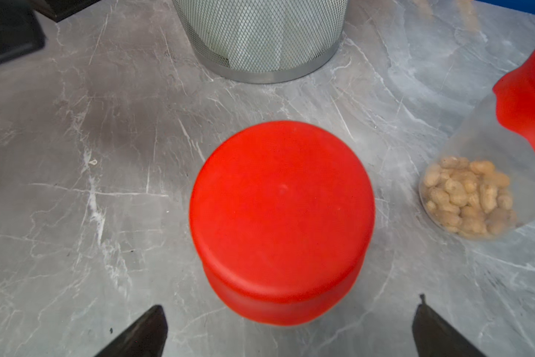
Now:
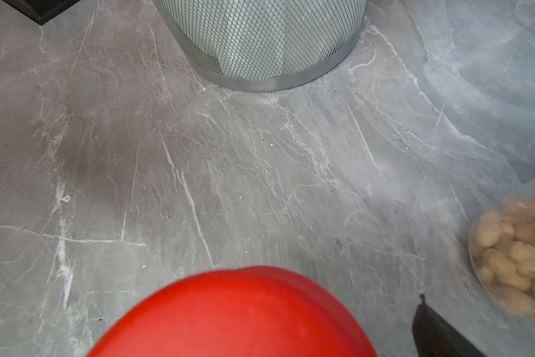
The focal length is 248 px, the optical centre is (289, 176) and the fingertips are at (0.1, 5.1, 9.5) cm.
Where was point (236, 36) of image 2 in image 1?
[246, 35]
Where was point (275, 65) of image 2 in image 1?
[274, 61]
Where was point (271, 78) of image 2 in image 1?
[270, 72]
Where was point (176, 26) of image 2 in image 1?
[190, 28]
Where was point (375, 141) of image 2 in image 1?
[351, 122]
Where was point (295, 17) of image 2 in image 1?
[292, 24]
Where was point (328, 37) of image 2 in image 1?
[316, 42]
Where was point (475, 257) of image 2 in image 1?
[424, 197]
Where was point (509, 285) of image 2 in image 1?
[445, 211]
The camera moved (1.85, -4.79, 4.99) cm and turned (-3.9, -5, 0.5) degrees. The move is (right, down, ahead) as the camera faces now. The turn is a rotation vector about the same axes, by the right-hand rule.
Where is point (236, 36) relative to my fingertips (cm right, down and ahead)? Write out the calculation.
In image 1: (246, 35)
Lens distortion: small
Corrected for the turn = (246, 35) rotated by (3.9, 5, -0.5) degrees = (265, 14)
Disparity in x = 265 − 236 = 29 px
Pixels from centre = 265 − 289 = -24 px
Depth = (focal length × move right − pixels from centre × move ahead) ÷ disparity = (248 × 1.85 − (-24) × 4.99) ÷ 29 = (458.8 − (-119.76)) ÷ 29 = 578.56 ÷ 29 = 20.0 cm
Right of the camera ≈ -4.3 cm
Down from the camera ≈ -10.5 cm
Offset = (right, down, depth) − fingertips = (-4.3, -10.5, 20.0) − (0.1, 5.1, 9.5) = (-4.4, -15.6, 10.5) cm
If I closed now, would that point be between the fingertips? no
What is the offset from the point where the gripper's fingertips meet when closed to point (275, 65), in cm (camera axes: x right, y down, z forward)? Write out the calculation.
In image 1: (274, 61)
Lens distortion: small, but non-square pixels can throw off triangulation
Depth by eye ≈ 22.7 cm
Right of the camera ≈ -1.3 cm
Down from the camera ≈ -9.5 cm
Offset = (right, down, depth) − fingertips = (-1.3, -9.5, 22.7) − (0.1, 5.1, 9.5) = (-1.4, -14.6, 13.2) cm
If I closed now, would that point be between the fingertips? no
